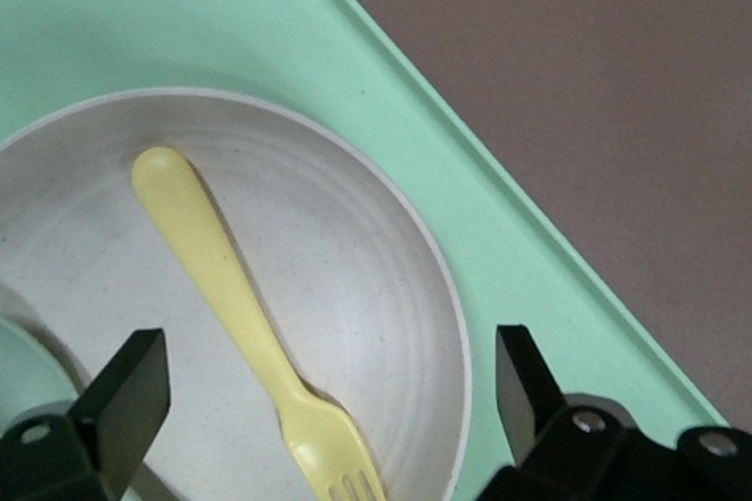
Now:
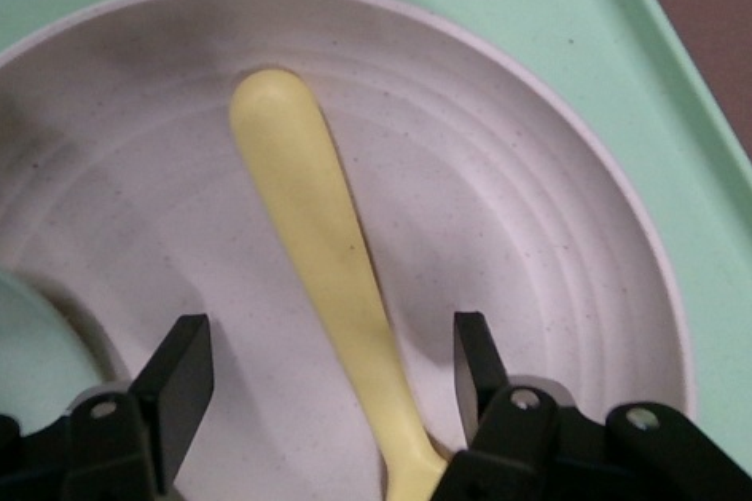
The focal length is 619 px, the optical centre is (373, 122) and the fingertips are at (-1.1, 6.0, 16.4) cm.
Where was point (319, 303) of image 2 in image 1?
[213, 303]
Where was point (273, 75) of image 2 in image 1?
[157, 151]
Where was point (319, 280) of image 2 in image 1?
[211, 286]
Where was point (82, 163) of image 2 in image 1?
[37, 232]
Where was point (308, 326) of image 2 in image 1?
[209, 319]
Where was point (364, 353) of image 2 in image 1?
[249, 332]
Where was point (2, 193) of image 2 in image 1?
out of view
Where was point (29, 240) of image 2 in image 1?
[7, 292]
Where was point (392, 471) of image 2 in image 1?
[281, 412]
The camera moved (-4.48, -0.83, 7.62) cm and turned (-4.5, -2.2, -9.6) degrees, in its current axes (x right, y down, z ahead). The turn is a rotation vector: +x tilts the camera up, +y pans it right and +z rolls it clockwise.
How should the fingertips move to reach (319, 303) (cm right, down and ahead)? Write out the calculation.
Same point in image 1: (213, 303)
Lens distortion: small
Without the rotation = (213, 303) rotated by (4.5, 2.2, 9.6) degrees = (218, 224)
Shift in x = 218 - 319 = -101 px
Pixels from centre = 218 - 373 = -155 px
Depth = (focal length * move right - pixels from centre * move ahead) / shift = (619 * (-4.48) - (-155) * 7.62) / (-101) = (-2773.12 - (-1181.1)) / (-101) = -1592.02 / (-101) = 15.8 cm
Right of the camera = (x - centre x) * depth / focal length = (319 - 373) * 15.8 / 619 = -1.4 cm
Down from the camera = (y - centre y) * depth / focal length = (303 - 122) * 15.8 / 619 = 4.6 cm
Offset = (right, down, depth) - fingertips = (-1.4, 4.6, 15.8) - (-1.1, 6.0, 16.4) = (-0.3, -1.4, -0.6) cm
Between the fingers? maybe
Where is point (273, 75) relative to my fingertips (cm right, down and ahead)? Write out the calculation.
Same point in image 1: (157, 151)
Lens distortion: small
Without the rotation = (157, 151) rotated by (4.5, 2.2, 9.6) degrees = (185, 68)
Shift in x = 185 - 273 = -88 px
Pixels from centre = 185 - 373 = -188 px
Depth = (focal length * move right - pixels from centre * move ahead) / shift = (619 * (-4.48) - (-188) * 7.62) / (-88) = (-2773.12 - (-1432.56)) / (-88) = -1340.56 / (-88) = 15.2 cm
Right of the camera = (x - centre x) * depth / focal length = (273 - 373) * 15.2 / 619 = -2.5 cm
Down from the camera = (y - centre y) * depth / focal length = (75 - 122) * 15.2 / 619 = -1.2 cm
Offset = (right, down, depth) - fingertips = (-2.5, -1.2, 15.2) - (-1.1, 6.0, 16.4) = (-1.4, -7.2, -1.2) cm
Between the fingers? no
